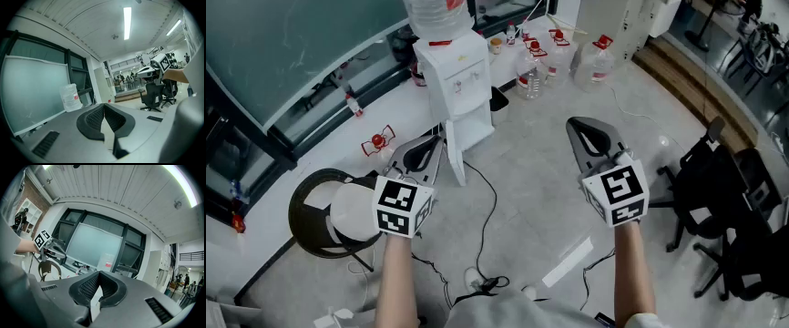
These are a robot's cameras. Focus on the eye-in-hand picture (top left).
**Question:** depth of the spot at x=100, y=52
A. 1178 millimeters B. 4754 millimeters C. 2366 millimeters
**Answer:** C. 2366 millimeters

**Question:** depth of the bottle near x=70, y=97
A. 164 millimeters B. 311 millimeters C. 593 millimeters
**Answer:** C. 593 millimeters

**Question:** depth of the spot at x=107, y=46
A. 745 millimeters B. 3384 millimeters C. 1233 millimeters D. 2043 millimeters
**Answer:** D. 2043 millimeters

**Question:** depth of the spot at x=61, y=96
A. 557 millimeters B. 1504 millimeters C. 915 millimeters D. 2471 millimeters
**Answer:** A. 557 millimeters

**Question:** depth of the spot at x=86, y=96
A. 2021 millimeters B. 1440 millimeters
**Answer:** A. 2021 millimeters

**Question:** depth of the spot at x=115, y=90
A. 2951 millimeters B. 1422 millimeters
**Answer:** A. 2951 millimeters

